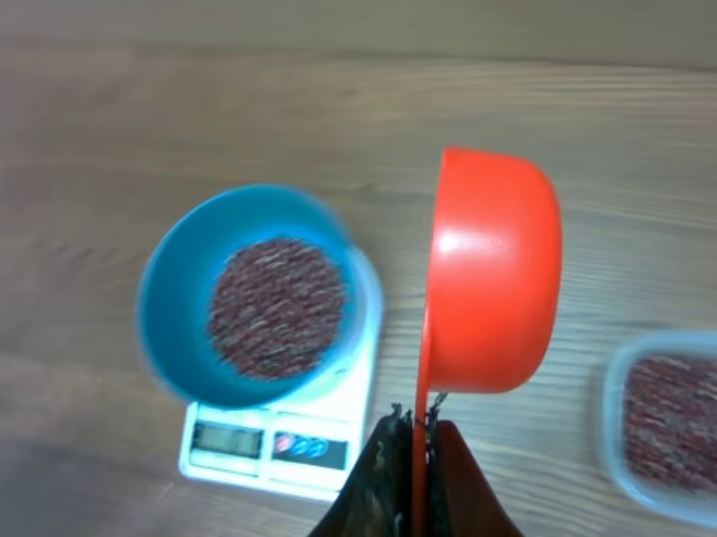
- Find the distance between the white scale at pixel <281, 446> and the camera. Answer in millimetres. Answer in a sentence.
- In this image, the depth of the white scale at pixel <281, 446> is roughly 399 millimetres.
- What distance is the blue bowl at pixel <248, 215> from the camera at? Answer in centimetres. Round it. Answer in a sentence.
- The distance from the camera to the blue bowl at pixel <248, 215> is 40 centimetres.
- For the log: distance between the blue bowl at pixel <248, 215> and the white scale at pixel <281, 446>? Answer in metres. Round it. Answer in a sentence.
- From the blue bowl at pixel <248, 215> to the white scale at pixel <281, 446> it is 0.19 metres.
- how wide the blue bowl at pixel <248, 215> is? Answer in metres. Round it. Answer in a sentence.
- The true width of the blue bowl at pixel <248, 215> is 0.16 metres.
